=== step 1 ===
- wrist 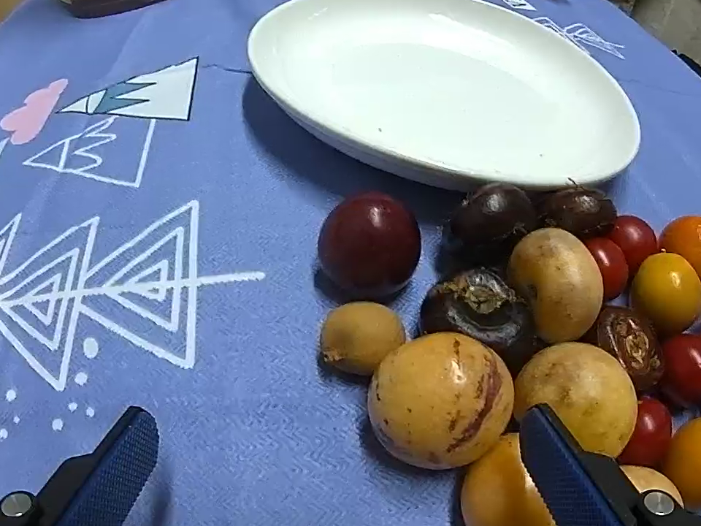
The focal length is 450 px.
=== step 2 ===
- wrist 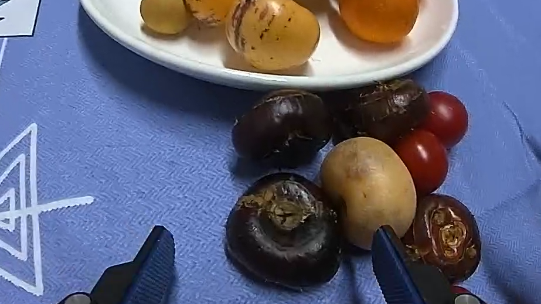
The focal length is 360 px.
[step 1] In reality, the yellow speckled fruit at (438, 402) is 4.3cm wide.
